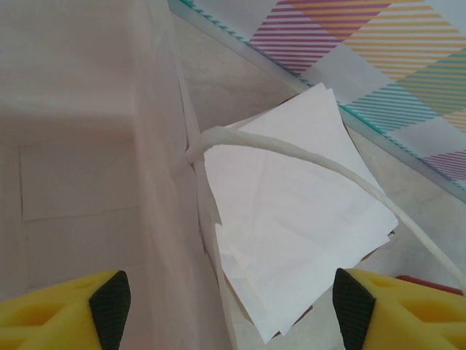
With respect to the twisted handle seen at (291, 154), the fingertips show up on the left side of the frame.
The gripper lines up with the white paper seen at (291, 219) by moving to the right.
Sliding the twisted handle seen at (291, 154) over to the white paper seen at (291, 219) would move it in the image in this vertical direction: down.
